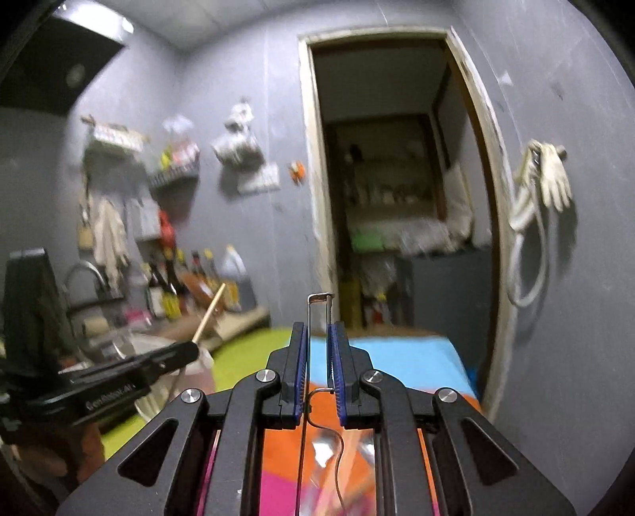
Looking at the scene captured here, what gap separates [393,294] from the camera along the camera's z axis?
171.4cm

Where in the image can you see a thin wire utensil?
(320, 299)

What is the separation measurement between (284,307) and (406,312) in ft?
2.508

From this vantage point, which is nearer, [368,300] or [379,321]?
[379,321]

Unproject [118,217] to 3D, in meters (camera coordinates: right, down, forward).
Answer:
(-0.790, -0.191, 0.731)

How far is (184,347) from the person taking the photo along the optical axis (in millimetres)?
161

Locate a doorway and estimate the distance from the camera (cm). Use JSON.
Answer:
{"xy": [389, 199], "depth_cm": 199.2}

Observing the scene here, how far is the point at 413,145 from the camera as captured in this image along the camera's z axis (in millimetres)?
1851

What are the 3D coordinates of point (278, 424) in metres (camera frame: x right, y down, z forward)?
(-0.012, 0.050, 0.064)

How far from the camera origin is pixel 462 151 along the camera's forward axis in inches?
50.65

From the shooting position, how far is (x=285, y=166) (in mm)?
853

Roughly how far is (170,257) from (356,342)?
73.0 centimetres

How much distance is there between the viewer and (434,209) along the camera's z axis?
6.199 feet

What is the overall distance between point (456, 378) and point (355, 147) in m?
2.097

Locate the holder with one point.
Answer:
(199, 361)

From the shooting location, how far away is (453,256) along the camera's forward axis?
1.077m

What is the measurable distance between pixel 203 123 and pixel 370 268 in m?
1.650

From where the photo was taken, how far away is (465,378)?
0.321 metres

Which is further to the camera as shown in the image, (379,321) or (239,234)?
(379,321)

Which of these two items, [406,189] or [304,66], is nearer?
[304,66]
